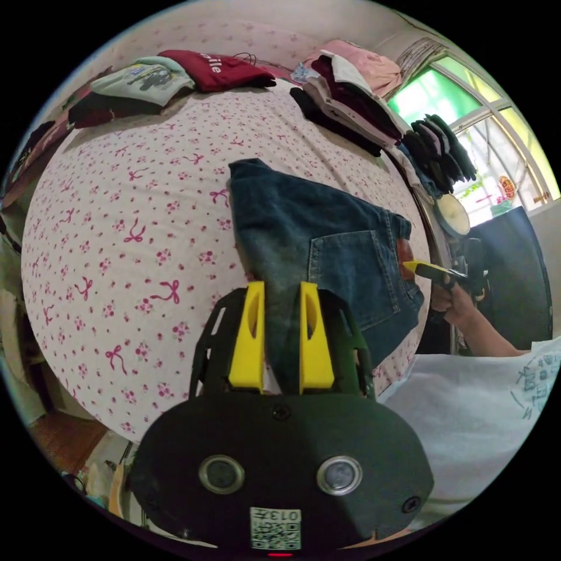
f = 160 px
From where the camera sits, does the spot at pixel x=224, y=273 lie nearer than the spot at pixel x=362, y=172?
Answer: Yes.
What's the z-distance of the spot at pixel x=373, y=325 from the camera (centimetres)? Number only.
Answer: 25.0
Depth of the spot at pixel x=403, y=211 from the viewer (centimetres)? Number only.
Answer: 52.4
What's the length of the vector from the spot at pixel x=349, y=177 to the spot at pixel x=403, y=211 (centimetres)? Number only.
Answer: 33.2
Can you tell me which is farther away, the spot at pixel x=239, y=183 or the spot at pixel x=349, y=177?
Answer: spot at pixel x=349, y=177
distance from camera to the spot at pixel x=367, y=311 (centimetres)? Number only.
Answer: 25.4
